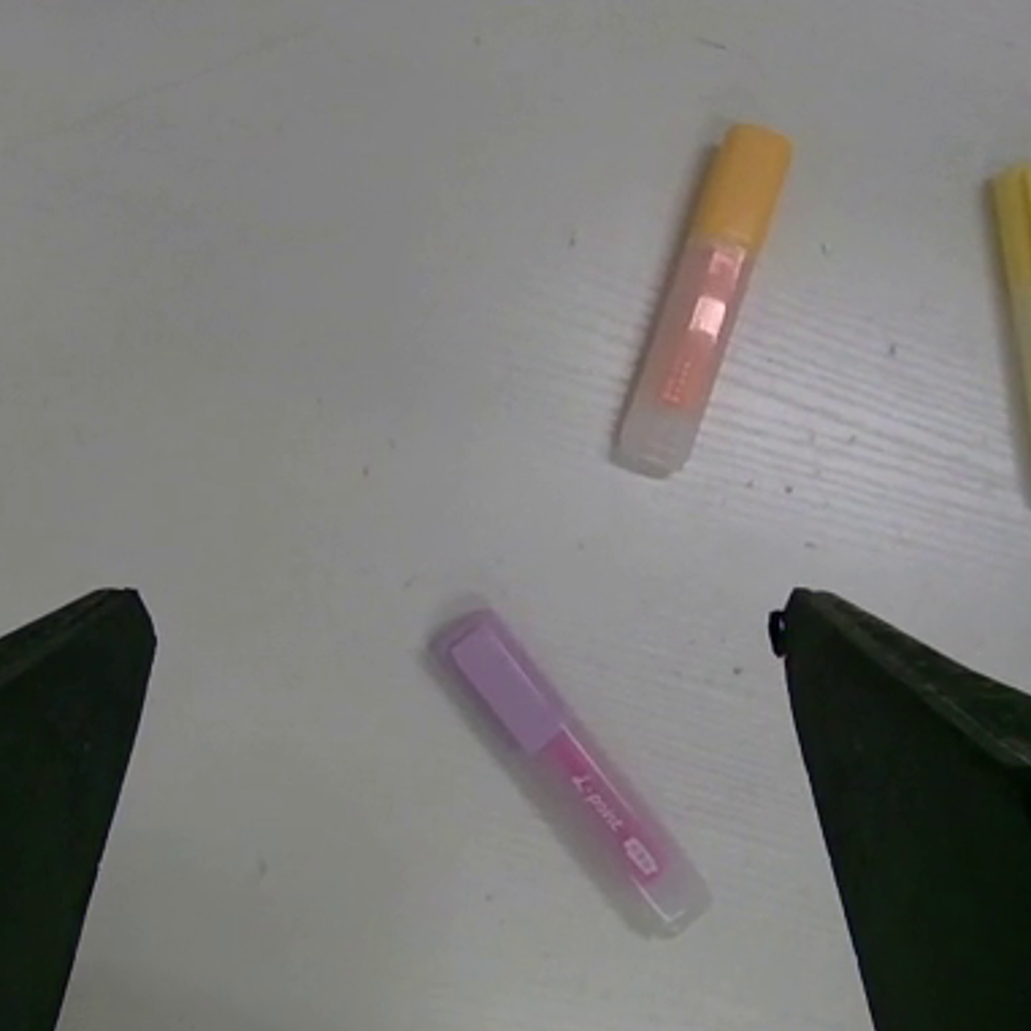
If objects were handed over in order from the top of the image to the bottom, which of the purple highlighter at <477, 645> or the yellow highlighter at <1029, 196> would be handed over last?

the purple highlighter

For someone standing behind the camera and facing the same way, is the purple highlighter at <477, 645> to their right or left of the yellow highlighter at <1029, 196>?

left

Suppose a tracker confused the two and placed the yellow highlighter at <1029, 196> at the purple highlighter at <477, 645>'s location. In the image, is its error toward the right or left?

left

